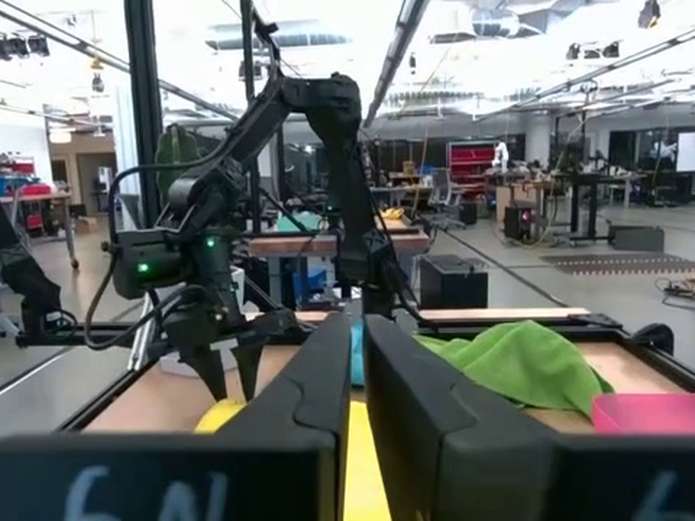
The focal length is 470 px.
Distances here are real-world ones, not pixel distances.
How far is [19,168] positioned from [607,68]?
19.916 ft

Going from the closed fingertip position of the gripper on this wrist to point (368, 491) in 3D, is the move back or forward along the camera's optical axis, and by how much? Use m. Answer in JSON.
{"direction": "forward", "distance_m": 0.292}

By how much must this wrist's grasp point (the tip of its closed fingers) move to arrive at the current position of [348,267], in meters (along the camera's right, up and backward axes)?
(-0.004, 0.008, -0.640)

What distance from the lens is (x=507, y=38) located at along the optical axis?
16.488ft

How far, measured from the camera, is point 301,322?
789mm

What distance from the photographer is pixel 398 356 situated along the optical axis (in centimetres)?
8.4

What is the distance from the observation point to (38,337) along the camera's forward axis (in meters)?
0.80

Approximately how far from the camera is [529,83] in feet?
17.62

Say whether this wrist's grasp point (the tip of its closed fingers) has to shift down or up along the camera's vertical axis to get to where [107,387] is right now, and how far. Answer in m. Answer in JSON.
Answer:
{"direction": "down", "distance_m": 0.153}

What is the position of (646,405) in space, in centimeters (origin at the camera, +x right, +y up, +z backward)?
(27.2, -13.3, -44.3)

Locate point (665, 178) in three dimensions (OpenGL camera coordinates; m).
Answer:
(3.582, 0.924, -5.507)

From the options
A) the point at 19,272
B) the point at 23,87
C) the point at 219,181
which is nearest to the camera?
the point at 219,181

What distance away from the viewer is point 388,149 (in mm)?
5553

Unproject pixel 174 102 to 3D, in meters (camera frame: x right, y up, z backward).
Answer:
(-1.784, 1.632, -4.721)

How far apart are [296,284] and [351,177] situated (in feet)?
6.35

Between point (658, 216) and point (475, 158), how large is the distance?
2.20 m

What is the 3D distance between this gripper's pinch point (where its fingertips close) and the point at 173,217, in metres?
0.49

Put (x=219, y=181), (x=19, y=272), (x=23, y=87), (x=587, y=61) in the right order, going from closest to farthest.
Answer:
(x=219, y=181) → (x=19, y=272) → (x=23, y=87) → (x=587, y=61)

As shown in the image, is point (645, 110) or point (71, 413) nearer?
point (71, 413)

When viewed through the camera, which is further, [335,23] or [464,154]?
[464,154]

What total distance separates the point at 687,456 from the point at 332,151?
681 mm

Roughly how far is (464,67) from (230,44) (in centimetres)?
252.9

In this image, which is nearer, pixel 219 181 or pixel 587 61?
pixel 219 181

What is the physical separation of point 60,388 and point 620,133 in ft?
19.65

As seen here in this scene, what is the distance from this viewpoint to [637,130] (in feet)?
17.98

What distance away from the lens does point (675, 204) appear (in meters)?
5.60

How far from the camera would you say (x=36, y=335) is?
2.617ft
